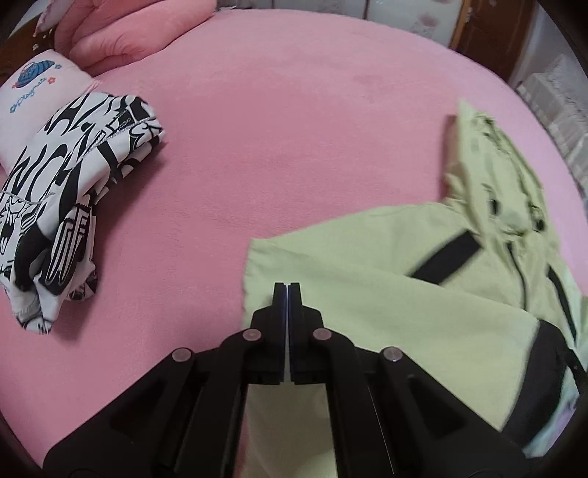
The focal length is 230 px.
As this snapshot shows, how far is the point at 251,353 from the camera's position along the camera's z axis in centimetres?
7.6

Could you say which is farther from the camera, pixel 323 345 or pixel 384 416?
pixel 323 345

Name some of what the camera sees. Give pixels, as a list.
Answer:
- pink bed (279, 121)
- printed black-and-white garment (70, 191)

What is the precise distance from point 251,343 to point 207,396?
0.028m

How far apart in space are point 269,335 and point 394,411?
0.184 ft

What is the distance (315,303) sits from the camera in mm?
153

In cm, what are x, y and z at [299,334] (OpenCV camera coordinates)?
(0.4, 3.7, 8.8)

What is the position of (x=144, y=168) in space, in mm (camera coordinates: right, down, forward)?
(-156, -79, 202)

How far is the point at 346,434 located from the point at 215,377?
0.136ft

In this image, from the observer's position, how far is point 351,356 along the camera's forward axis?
2.77 inches

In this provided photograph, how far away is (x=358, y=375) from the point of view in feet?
0.199

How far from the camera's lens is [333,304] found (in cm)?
15.2

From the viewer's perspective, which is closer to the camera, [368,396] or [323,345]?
[368,396]

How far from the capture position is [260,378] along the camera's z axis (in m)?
0.071

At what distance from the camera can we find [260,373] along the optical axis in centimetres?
7.0

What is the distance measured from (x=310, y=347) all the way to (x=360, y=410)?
0.035m

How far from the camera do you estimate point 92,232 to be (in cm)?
15.5
